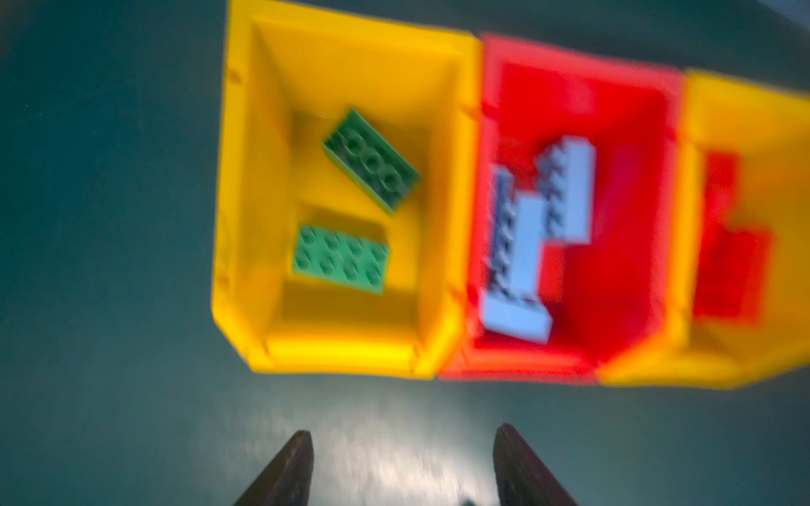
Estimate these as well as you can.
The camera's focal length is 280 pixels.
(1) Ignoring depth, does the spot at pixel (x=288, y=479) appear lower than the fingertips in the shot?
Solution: Yes.
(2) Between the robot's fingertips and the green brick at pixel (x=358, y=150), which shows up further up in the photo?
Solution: The green brick at pixel (x=358, y=150) is further up in the photo.
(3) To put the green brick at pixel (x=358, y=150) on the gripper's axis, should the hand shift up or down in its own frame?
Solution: To aim directly at the green brick at pixel (x=358, y=150), the end effector must shift, in its own frame, up.
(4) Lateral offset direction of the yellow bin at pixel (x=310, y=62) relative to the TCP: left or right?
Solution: To grasp the yellow bin at pixel (x=310, y=62), the jaws have to slide left.
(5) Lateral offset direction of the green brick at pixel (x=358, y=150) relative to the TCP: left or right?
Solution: To grasp the green brick at pixel (x=358, y=150), the jaws have to slide left.
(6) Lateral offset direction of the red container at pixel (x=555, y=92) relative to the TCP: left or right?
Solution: To grasp the red container at pixel (x=555, y=92), the jaws have to slide right.
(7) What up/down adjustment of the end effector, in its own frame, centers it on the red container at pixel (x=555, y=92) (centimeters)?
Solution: The TCP, moving up or down in the gripper's frame to center on the red container at pixel (x=555, y=92), needs to go 10.0 centimeters up.
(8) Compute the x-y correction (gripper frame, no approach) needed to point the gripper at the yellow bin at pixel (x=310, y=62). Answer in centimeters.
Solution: To line the gripper up with the yellow bin at pixel (x=310, y=62) in its own frame, it should move 5.0 centimeters left and 11.3 centimeters up.
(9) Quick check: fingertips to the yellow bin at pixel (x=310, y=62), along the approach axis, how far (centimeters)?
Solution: Along the gripper's pointing direction, the yellow bin at pixel (x=310, y=62) lies ahead of the fingertips by 13.5 centimeters.
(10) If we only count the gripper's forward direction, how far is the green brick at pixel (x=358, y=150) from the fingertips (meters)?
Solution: The forward offset of the green brick at pixel (x=358, y=150) from the gripper's fingertips along the gripper's axis is 0.155 meters.
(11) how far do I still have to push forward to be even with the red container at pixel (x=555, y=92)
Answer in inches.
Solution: Only counting the approach direction, the red container at pixel (x=555, y=92) is forward of the fingertip plane by 5.6 inches.
